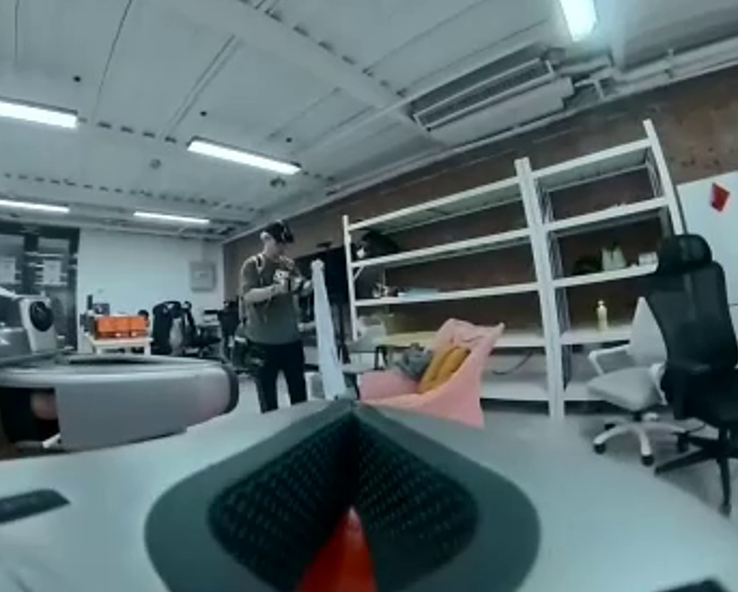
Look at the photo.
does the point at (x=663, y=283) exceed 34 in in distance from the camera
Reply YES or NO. YES
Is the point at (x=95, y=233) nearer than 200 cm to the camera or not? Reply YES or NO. NO
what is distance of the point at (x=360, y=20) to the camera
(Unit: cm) 151.9
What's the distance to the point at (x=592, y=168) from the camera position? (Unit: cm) 194.2
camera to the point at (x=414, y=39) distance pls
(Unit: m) 1.720
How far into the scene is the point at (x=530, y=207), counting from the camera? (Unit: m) 2.096
